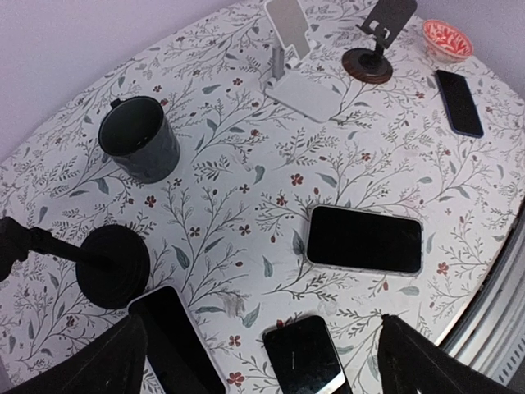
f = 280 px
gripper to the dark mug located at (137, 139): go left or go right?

left

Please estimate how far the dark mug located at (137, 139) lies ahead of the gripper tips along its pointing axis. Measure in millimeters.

The dark mug located at (137, 139) is 302 mm ahead.

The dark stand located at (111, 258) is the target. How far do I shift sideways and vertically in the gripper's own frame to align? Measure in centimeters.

The in-plane displacement from the gripper axis to the dark stand located at (111, 258) amounts to 18.8 cm to the left and 12.2 cm down.

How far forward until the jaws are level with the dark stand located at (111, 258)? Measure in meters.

Close to 0.184 m.

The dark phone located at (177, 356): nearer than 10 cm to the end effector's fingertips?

No.

